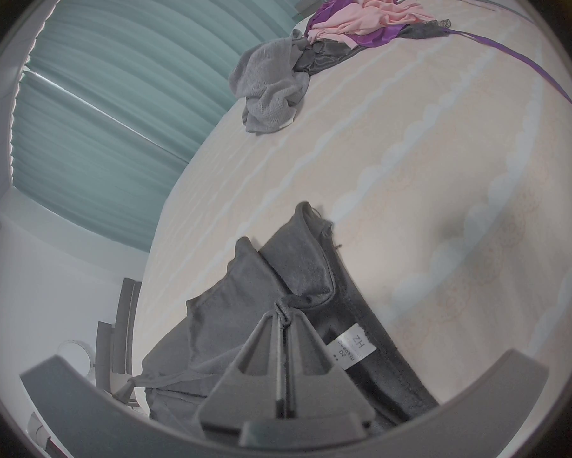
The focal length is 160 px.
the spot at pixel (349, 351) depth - 3.2 in
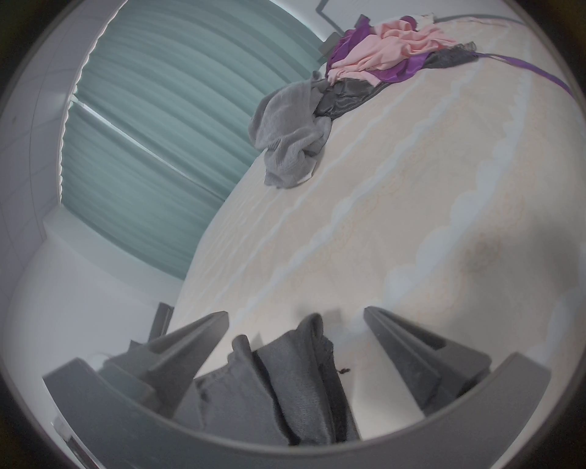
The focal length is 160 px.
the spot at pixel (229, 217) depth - 20.8 in
